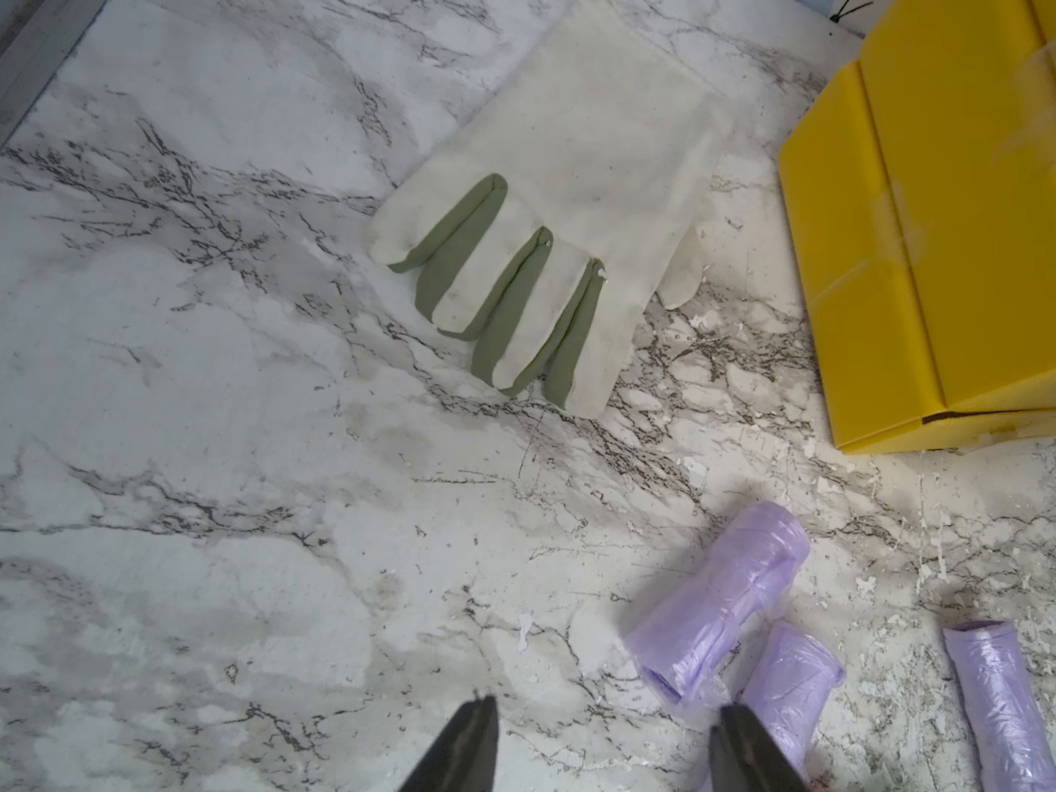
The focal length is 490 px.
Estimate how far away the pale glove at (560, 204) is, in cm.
26.6
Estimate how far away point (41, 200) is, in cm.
21.4
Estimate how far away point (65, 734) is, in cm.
17.8
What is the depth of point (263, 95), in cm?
25.2
